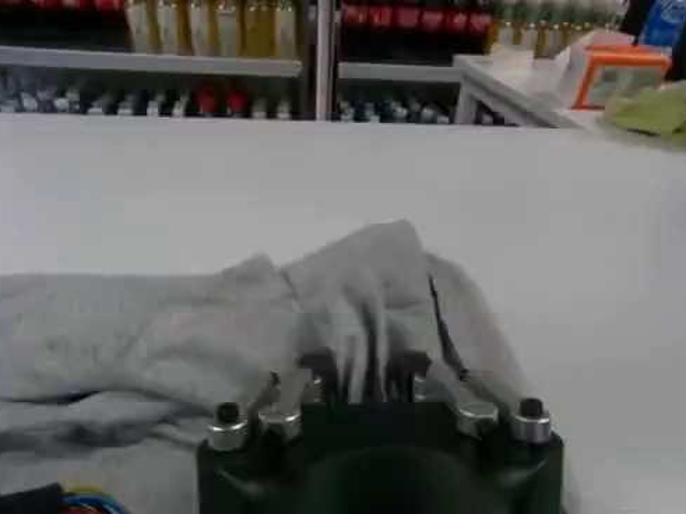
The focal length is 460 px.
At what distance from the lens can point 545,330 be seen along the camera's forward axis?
0.283 m

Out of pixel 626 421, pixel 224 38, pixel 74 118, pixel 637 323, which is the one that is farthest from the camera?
pixel 224 38

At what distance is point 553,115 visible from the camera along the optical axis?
76.3 centimetres

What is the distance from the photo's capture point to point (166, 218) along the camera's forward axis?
36.4 centimetres

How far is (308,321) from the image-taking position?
0.248 m

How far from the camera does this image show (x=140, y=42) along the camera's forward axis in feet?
3.894

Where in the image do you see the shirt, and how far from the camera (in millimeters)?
[111, 335], 248 millimeters

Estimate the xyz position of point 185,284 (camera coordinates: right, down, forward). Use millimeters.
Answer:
(-98, 17, 289)

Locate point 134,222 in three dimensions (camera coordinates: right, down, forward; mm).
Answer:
(-159, -26, 357)

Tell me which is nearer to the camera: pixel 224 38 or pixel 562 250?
pixel 562 250

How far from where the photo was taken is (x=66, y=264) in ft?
1.003

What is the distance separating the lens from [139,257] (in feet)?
1.041

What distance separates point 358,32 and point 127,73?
2.331 ft

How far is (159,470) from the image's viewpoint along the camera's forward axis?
184 millimetres

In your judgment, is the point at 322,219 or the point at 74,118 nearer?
the point at 322,219

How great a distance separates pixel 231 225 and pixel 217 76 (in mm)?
1197

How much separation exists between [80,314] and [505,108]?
36.30 inches

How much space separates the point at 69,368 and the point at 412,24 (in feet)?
4.218
